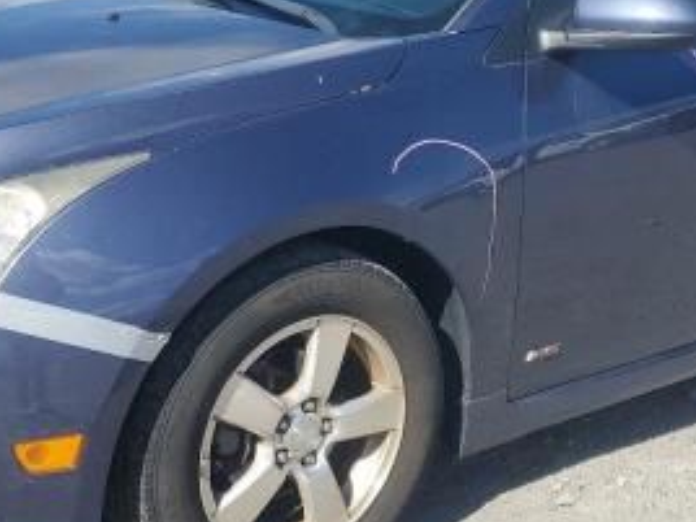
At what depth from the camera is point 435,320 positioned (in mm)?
3735

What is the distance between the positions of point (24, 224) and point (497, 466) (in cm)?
185

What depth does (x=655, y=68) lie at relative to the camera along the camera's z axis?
4038 mm

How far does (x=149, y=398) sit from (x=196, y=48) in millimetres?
885

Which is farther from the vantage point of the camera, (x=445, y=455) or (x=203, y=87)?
(x=445, y=455)

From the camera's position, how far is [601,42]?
3.77 meters

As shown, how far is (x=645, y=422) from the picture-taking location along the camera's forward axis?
480 centimetres

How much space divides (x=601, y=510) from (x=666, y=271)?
0.65 m

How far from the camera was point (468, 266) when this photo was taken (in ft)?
12.1

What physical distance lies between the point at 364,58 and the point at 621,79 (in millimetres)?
742

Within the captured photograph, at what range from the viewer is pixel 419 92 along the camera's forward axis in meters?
3.59

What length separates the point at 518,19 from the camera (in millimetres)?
3798

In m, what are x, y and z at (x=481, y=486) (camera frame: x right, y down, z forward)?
(0.36, 0.61, 4.31)

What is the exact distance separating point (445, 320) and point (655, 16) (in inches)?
34.0

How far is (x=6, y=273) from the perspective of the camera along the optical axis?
3.02 m

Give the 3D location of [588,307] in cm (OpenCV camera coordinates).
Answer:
(60, 12, 400)

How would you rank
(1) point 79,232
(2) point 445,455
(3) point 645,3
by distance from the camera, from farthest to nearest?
(2) point 445,455 → (3) point 645,3 → (1) point 79,232

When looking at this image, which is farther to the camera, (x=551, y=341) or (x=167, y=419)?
(x=551, y=341)

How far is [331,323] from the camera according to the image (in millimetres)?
3482

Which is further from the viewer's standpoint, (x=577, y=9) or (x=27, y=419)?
(x=577, y=9)

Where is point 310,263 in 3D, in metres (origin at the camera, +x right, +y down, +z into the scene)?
(-0.08, 0.01, 3.40)

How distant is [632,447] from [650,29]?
1.40m

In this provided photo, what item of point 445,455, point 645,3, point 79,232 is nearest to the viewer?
point 79,232
